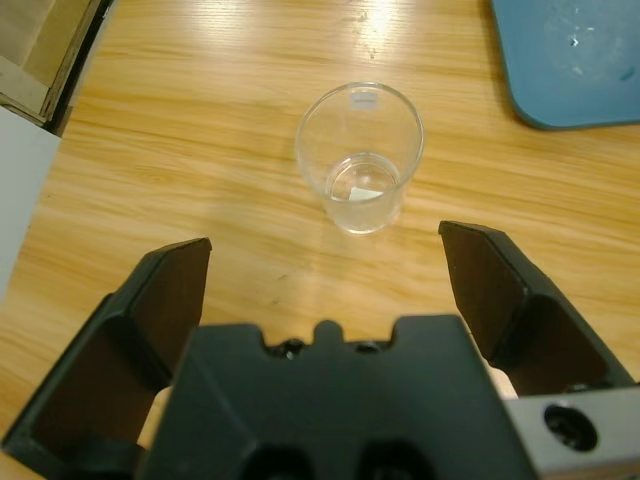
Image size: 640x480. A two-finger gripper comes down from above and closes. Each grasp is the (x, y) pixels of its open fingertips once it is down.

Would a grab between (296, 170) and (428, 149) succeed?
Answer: Yes

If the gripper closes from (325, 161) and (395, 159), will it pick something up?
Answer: No

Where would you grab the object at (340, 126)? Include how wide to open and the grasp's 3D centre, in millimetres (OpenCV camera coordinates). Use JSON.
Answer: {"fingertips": [[293, 173], [430, 145]], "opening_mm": 90, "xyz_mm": [22, -65, 195]}

